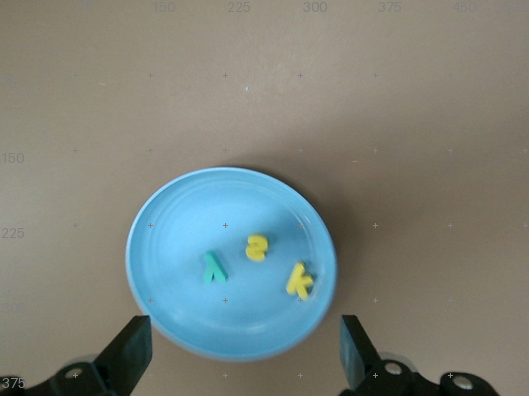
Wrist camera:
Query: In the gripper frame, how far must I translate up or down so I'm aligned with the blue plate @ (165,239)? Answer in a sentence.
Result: Move 1.1 centimetres up.
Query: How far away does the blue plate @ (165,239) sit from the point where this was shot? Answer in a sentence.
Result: It's roughly 31.5 centimetres from the lens.
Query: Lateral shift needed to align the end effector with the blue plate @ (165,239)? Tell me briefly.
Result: Should be 9.0 centimetres left.
